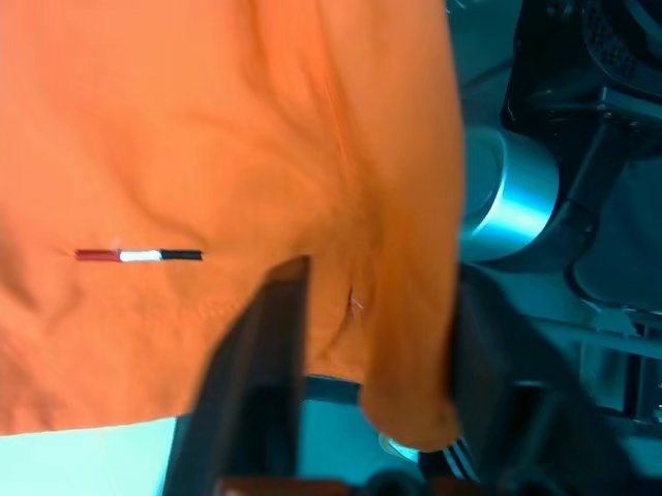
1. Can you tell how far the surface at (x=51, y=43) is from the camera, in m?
0.116 metres.
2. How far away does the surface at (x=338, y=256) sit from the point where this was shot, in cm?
11.1 centimetres.
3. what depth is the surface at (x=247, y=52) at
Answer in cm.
10.7 centimetres.
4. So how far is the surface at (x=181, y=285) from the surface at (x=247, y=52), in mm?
70 millimetres.
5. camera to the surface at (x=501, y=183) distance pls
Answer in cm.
21.2 centimetres.
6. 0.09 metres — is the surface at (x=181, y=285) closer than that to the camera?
No.
